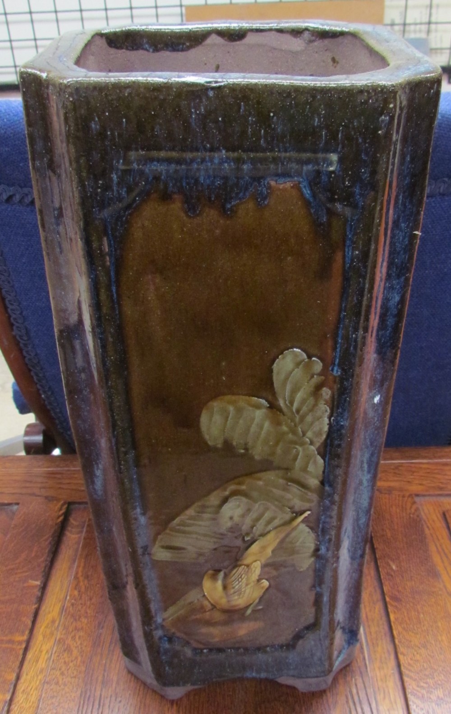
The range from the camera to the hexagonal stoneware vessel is 83.3 centimetres.
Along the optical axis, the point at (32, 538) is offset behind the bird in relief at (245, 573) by 25.7 centimetres.
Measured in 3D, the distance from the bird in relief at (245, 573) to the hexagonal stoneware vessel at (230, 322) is 28.1 centimetres.
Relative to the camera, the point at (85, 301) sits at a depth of 82.0 centimetres.
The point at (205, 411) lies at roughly 87.7 centimetres from the camera.
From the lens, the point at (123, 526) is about 94.4 centimetres away.
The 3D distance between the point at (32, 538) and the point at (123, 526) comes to 32.4 centimetres.
